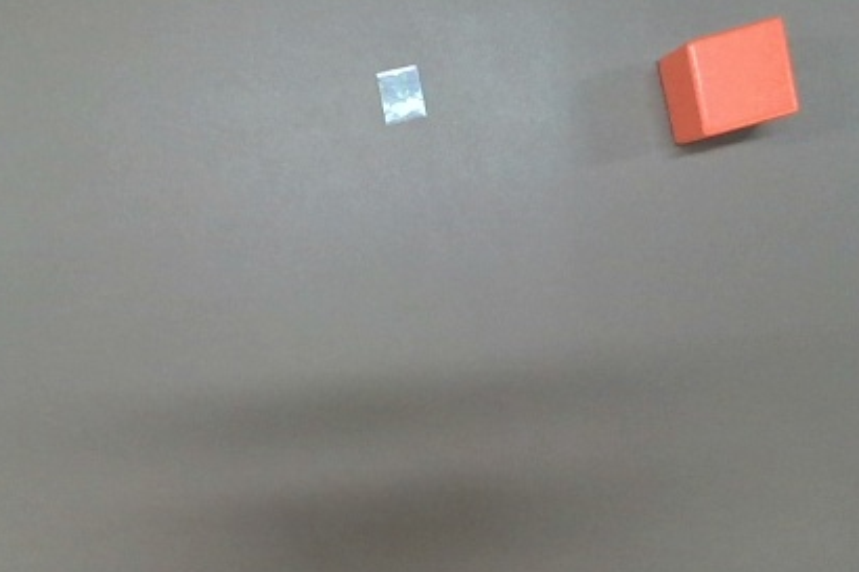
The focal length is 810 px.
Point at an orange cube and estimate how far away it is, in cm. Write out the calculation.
Pixel: (730, 78)
Edges: (716, 35), (741, 126)
Size in pixels = √((741 − 716)² + (126 − 35)²) = 94 px
True size ≈ 4.8 cm
Depth = focal length × true size ÷ size in pixels = 810 × 4.8 ÷ 94 = 41.4 cm
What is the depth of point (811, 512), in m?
0.49
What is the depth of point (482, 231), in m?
0.48
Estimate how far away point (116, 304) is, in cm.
50.4
